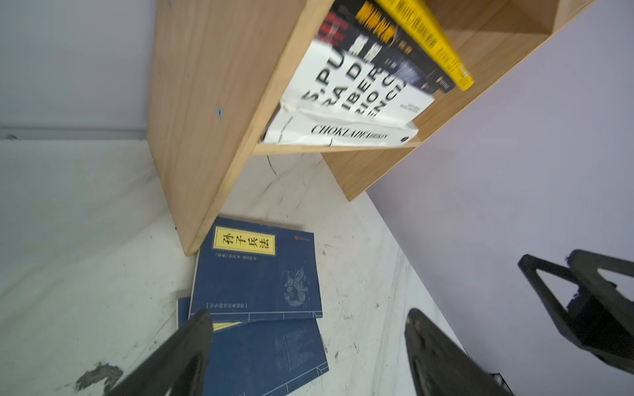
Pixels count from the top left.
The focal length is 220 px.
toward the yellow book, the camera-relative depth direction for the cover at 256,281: closer
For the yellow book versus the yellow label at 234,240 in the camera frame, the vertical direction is up.
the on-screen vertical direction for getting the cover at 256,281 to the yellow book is up
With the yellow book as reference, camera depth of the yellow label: farther.
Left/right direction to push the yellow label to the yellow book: right.
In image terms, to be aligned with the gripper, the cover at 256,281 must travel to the right.
